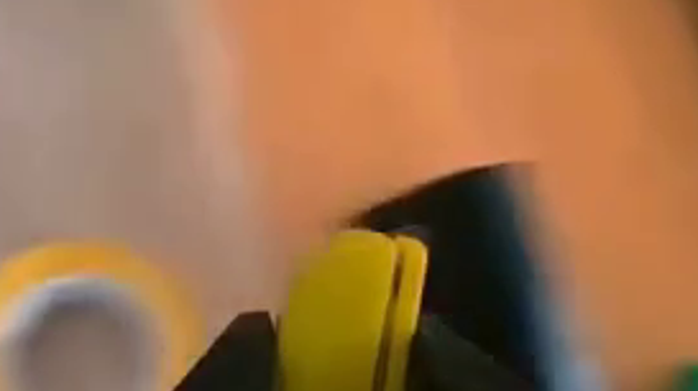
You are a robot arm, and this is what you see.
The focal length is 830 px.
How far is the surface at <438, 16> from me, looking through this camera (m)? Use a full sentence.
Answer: Looking through the camera, the surface at <438, 16> is about 0.286 metres away.
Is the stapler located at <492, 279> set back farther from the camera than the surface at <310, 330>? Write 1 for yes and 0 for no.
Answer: 1
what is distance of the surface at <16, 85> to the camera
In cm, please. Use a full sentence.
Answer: Relative to the camera, the surface at <16, 85> sits at a depth of 23.9 centimetres.
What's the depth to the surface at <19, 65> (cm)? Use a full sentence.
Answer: From the lens, the surface at <19, 65> is about 24.1 centimetres away.
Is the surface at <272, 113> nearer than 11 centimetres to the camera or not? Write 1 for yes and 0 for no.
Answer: 0
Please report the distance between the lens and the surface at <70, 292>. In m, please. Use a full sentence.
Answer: In this image, the depth of the surface at <70, 292> is roughly 0.209 metres.
